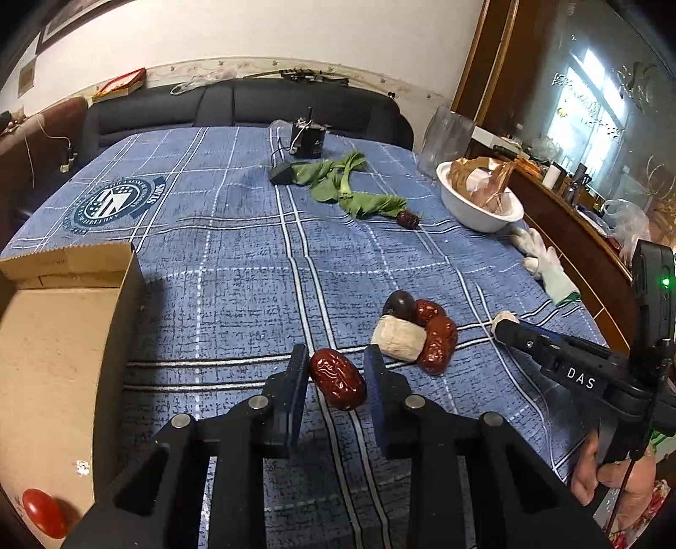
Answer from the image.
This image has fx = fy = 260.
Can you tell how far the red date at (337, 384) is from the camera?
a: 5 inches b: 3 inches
a: 5 inches
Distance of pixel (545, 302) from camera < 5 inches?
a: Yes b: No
b: No
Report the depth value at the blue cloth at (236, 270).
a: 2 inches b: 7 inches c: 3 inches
b: 7 inches
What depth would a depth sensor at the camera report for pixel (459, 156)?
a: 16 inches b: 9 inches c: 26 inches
a: 16 inches
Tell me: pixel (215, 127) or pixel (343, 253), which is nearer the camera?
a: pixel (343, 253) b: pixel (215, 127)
a: pixel (343, 253)
